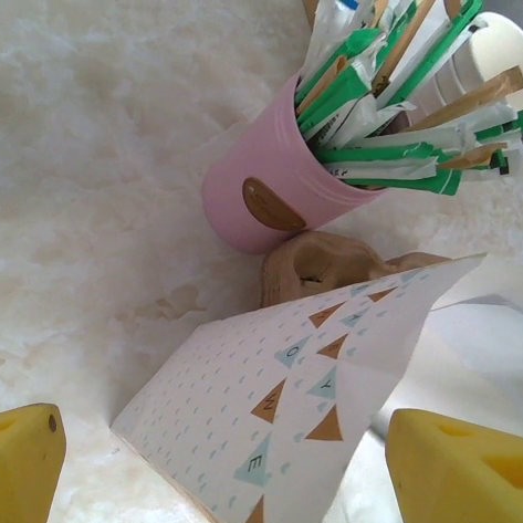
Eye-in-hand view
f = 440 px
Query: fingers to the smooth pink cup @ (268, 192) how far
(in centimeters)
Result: roughly 24.5 centimeters
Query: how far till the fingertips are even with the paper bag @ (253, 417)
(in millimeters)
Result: roughly 48 millimeters
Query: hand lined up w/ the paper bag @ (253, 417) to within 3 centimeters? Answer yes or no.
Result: no
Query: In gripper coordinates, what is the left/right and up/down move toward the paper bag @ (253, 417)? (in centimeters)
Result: 1.0 centimeters right; 4.4 centimeters down
